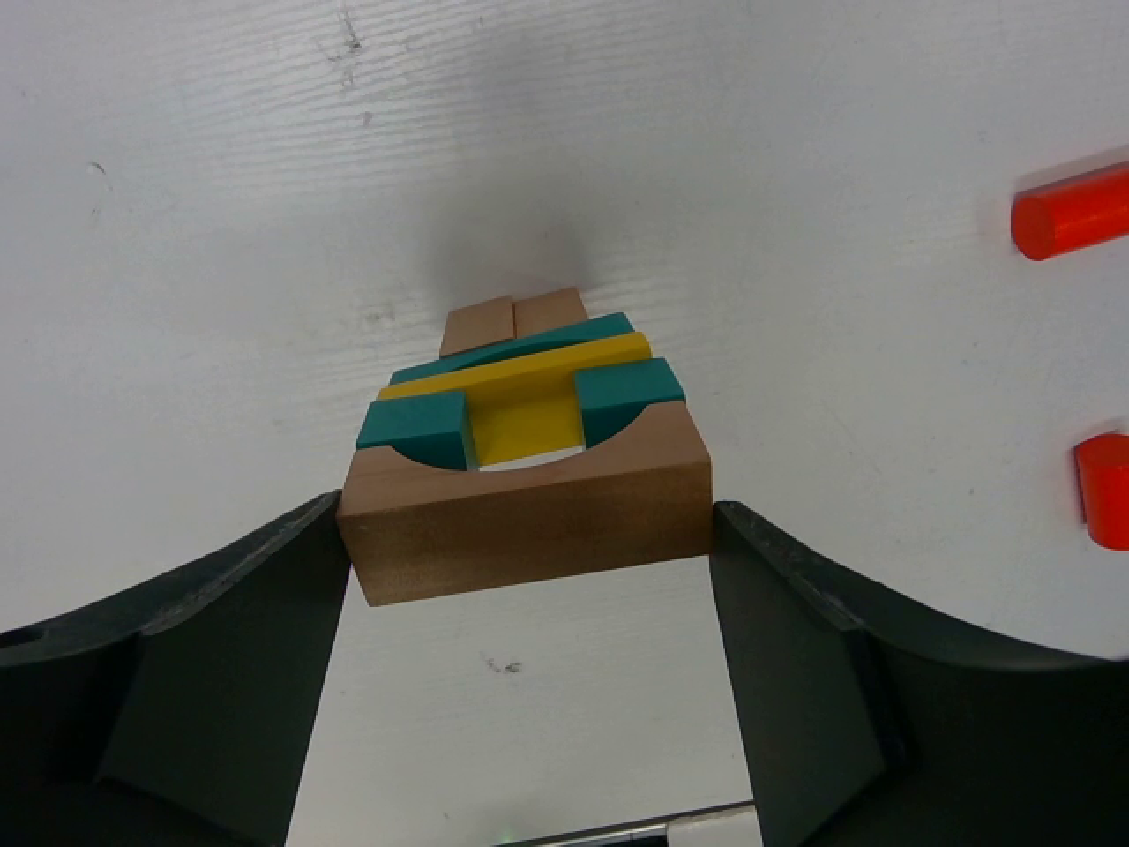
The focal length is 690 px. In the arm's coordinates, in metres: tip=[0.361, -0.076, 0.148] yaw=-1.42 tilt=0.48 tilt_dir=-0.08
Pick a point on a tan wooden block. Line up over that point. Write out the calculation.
Tan wooden block: at (628, 502)
Going straight down, the gripper lands at: (532, 512)
Gap right in the picture ≈ 0.018 m
Gap up in the picture ≈ 0.008 m
Picture right, in the arm's axes = (cos(yaw), sin(yaw)) = (cos(-1.42), sin(-1.42)) = (0.150, -0.989)
Picture up, in the arm's axes = (-sin(yaw), cos(yaw)) = (0.989, 0.150)
Move = gap right × picture right + gap up × picture up = 0.018 × (0.150, -0.989) + 0.008 × (0.989, 0.150) = (0.011, -0.017) m
Goal = tip + move = (0.361, -0.076) + (0.011, -0.017) = (0.372, -0.093) m
Length of the move = √(0.011² + (-0.017)²) = 0.02025 m
Already lined up (within 0.02 m)? 0.02025 ≥ 0.02, so no
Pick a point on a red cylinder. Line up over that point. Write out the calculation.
Red cylinder: at (1068, 216)
Going straight down, the gripper lands at: (532, 512)
Gap right in the picture ≈ 0.196 m
Gap up in the picture ≈ 0.049 m
Picture right, in the arm's axes = (cos(yaw), sin(yaw)) = (cos(-1.42), sin(-1.42)) = (0.150, -0.989)
Picture up, in the arm's axes = (-sin(yaw), cos(yaw)) = (0.989, 0.150)
Move = gap right × picture right + gap up × picture up = 0.196 × (0.150, -0.989) + 0.049 × (0.989, 0.150) = (0.078, -0.186) m
Goal = tip + move = (0.361, -0.076) + (0.078, -0.186) = (0.439, -0.262) m
Length of the move = √(0.078² + (-0.186)²) = 0.202 m
Already lined up (within 0.02 m)? 0.202 ≥ 0.02, so no
